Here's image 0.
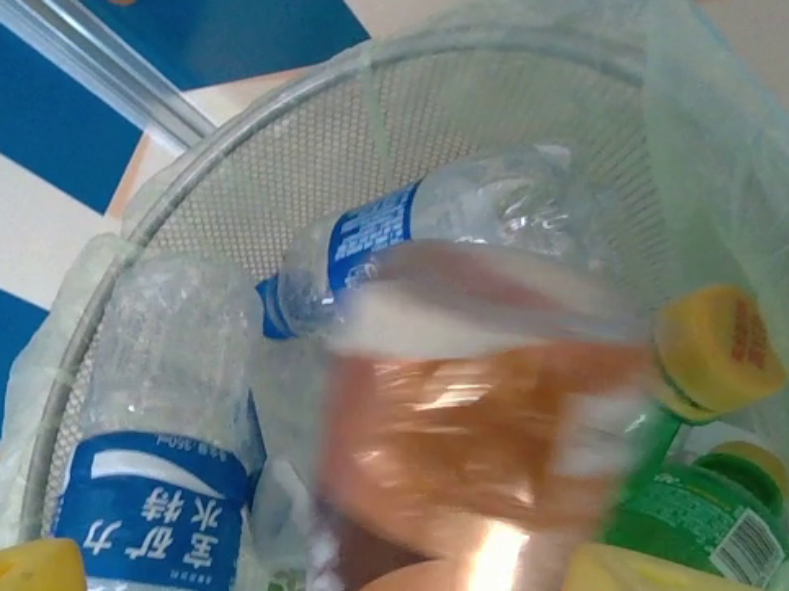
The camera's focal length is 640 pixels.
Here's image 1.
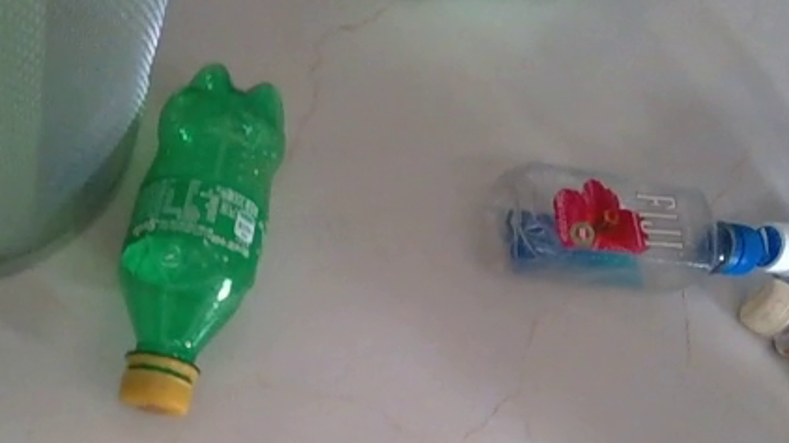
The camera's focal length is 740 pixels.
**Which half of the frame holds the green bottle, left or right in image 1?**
left

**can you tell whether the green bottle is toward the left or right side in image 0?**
right

